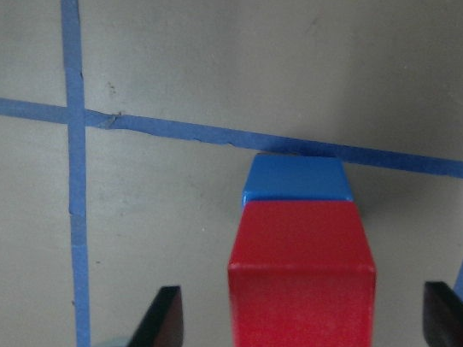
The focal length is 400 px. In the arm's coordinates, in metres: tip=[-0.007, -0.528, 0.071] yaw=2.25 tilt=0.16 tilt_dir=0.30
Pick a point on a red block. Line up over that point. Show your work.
Red block: pixel (301, 268)
Spot straight below the gripper: (300, 292)
Offset right in the image ≈ 0.000 m
Offset up in the image ≈ 0.026 m
Image right, in the arm's axes = (cos(yaw), sin(yaw)) = (cos(2.25), sin(2.25)) = (-0.628, 0.778)
Image up, in the arm's axes = (-sin(yaw), cos(yaw)) = (-0.778, -0.628)
Move = offset right × image right + offset up × image up = 0.000 × (-0.628, 0.778) + 0.026 × (-0.778, -0.628) = (-0.020, -0.016) m
New position = tip + move = (-0.007, -0.528) + (-0.020, -0.016) = (-0.027, -0.544) m
Length of the move = √((-0.020)² + (-0.016)²) = 0.026 m
Already lined up (within 0.02 m)? 0.026 ≥ 0.02, so no
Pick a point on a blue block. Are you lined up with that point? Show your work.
Blue block: pixel (278, 177)
Spot straight below the gripper: (300, 292)
Offset right in the image ≈ -0.010 m
Offset up in the image ≈ 0.035 m
Image right, in the arm's axes = (cos(yaw), sin(yaw)) = (cos(2.25), sin(2.25)) = (-0.628, 0.778)
Image up, in the arm's axes = (-sin(yaw), cos(yaw)) = (-0.778, -0.628)
Move = offset right × image right + offset up × image up = -0.010 × (-0.628, 0.778) + 0.035 × (-0.778, -0.628) = (-0.021, -0.030) m
New position = tip + move = (-0.007, -0.528) + (-0.021, -0.030) = (-0.028, -0.558) m
Length of the move = √((-0.021)² + (-0.030)²) = 0.037 m
Lined up (within 0.02 m)? 0.037 ≥ 0.02, so no
